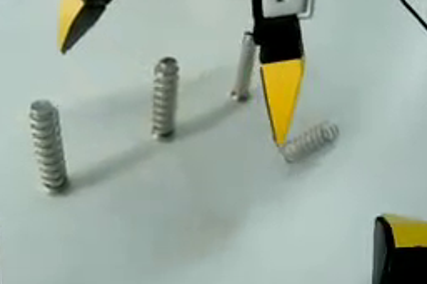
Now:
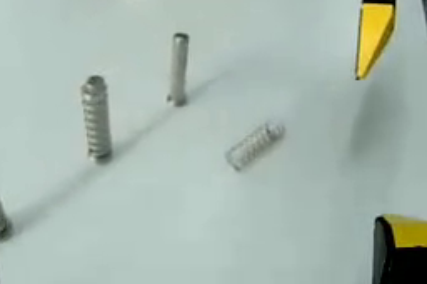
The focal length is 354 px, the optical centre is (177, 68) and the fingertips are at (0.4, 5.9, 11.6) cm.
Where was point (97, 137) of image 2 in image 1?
[163, 115]
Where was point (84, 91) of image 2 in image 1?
[157, 69]
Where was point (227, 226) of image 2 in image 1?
[274, 212]
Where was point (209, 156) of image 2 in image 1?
[265, 148]
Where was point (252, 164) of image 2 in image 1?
[305, 160]
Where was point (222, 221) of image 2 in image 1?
[270, 207]
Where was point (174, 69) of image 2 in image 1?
[241, 65]
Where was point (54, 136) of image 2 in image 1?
[121, 109]
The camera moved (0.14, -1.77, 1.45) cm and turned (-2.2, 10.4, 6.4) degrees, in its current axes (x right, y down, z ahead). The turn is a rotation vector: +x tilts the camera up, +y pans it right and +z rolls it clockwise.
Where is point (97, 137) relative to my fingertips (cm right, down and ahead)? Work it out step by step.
In image 1: (163, 115)
Lens distortion: too large to triangulate
Depth ≈ 21.1 cm
Right of the camera ≈ -4.9 cm
Down from the camera ≈ 4.3 cm
From the fingertips = (right, down, depth) - fingertips = (-4.9, 4.3, 21.1) - (0.4, 5.9, 11.6) = (-5.3, -1.6, 9.5) cm
If I closed now, would that point be between the fingertips? no
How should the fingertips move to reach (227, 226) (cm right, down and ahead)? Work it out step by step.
In image 1: (274, 212)
Lens distortion: large, but it has little effect on this depth
Without the rotation = (274, 212) rotated by (2.2, -10.4, -6.4) degrees = (221, 184)
Shift in y = 184 - 226 = -42 px
Pixels from centre = 184 - 68 = 116 px
Depth = (focal length · move down - pixels from centre · move ahead) / shift = (354 · (-1.77) - 116 · 1.45) / (-42) = (-626.58 - 168.2) / (-42) = -794.78 / (-42) = 18.9 cm
Right of the camera ≈ 2.9 cm
Down from the camera ≈ 9.1 cm
From the fingertips = (right, down, depth) - fingertips = (2.9, 9.1, 18.9) - (0.4, 5.9, 11.6) = (2.5, 3.2, 7.3) cm
If I closed now, would that point be between the fingertips? no
